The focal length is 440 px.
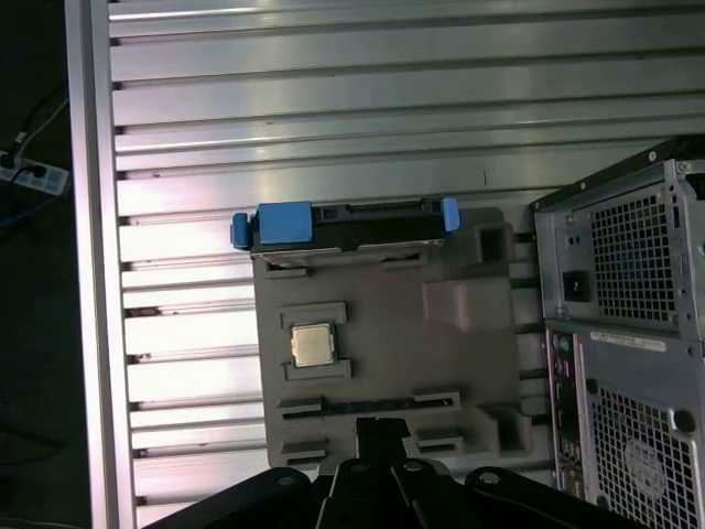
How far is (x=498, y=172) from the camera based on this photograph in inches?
15.15

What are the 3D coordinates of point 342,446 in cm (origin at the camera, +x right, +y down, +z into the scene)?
(-0.7, 14.6, 36.3)

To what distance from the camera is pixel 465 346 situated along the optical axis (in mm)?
371

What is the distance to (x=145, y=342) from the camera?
372 mm

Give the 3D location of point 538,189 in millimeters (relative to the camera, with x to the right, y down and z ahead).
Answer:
(166, -73, 386)

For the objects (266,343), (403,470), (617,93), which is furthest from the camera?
(617,93)

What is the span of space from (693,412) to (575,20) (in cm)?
34.8

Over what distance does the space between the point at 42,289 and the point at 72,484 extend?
1.746 feet

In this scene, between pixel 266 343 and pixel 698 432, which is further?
pixel 266 343

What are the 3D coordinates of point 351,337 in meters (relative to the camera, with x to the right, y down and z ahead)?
(0.001, 0.056, 0.367)

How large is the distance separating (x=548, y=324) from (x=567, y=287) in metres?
0.04

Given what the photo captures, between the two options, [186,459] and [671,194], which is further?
[186,459]

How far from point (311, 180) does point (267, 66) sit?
4.29 inches

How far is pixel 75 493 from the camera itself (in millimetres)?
1162

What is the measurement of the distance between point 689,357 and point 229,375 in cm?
31.8

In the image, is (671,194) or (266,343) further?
(266,343)

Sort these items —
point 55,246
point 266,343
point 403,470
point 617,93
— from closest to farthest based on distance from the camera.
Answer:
point 403,470 → point 266,343 → point 617,93 → point 55,246

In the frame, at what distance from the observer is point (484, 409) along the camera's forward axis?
0.37 meters

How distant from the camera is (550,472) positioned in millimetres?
374

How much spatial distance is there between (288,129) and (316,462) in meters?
0.28

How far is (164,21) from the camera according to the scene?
0.38 m

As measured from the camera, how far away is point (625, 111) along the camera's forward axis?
1.279 ft

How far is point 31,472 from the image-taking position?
115.8 centimetres
